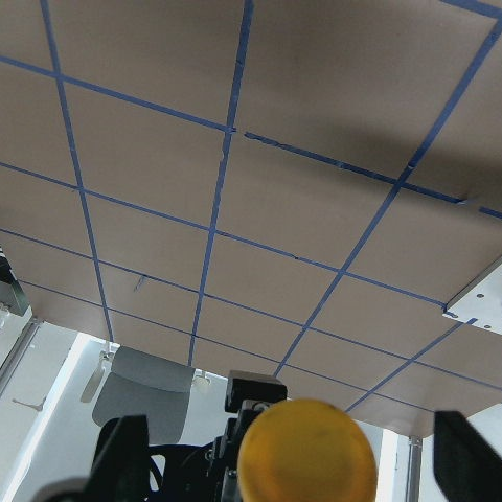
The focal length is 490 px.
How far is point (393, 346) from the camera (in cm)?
102.7
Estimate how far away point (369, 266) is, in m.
0.82
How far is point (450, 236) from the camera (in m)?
0.71
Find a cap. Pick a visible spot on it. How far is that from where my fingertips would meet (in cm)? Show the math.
Where the fingertips would meet: at (287, 426), depth ~ 16.0 cm
Cap: at (307, 451), depth ~ 15.6 cm
Ahead = object depth - fingertip depth = 15.6 - 16.0 = -0.4 cm
Right of the fingertips ~ 0.6 cm
Down from the fingertips ~ 0.6 cm
Distance = sqrt(ahead**2 + right**2 + down**2) = sqrt((-0.4)**2 + 0.6**2 + 0.6**2) = 0.9 cm
